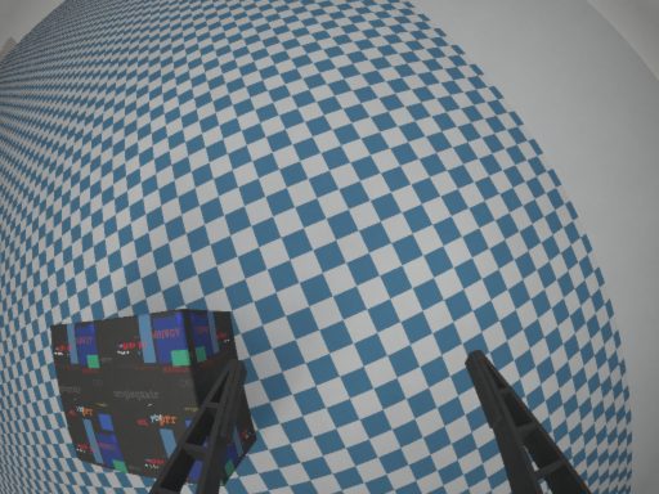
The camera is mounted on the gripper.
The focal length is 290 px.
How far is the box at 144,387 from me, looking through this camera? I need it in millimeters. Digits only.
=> 99
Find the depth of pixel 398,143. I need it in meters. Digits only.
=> 0.188
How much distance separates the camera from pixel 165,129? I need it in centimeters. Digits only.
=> 20.0
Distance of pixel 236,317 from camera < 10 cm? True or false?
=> False.
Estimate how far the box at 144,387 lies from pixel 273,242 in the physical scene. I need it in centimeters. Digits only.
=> 11.1
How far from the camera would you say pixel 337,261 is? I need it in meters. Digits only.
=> 0.170
